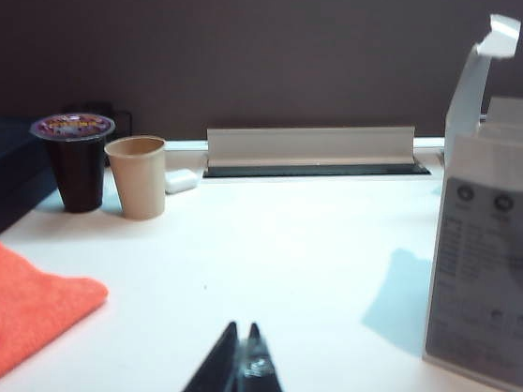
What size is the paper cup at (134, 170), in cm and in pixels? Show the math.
True span ≈ 10.9 cm
Edges: (134, 136), (134, 218)
Apparent span = 218 - 136 = 82 px
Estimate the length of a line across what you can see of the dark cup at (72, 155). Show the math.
True span ≈ 13.0 cm
Edges: (72, 113), (72, 212)
Apparent span = 212 - 113 = 99 px
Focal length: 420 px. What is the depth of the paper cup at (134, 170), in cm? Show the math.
Distance = focal length · true span / apparent span = 420 · 10.9 / 82 = 55.8 cm
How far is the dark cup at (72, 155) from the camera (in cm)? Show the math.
Distance = focal length · true span / apparent span = 420 · 13.0 / 99 = 55.2 cm
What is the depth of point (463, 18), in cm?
72.4
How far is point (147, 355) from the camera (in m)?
0.344
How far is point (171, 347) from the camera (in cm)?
35.2
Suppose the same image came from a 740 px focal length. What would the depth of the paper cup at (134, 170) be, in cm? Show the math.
Distance = focal length · true span / apparent span = 740 · 10.9 / 82 = 98.4 cm
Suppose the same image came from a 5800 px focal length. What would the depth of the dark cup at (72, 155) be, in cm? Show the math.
Distance = focal length · true span / apparent span = 5800 · 13.0 / 99 = 761.6 cm
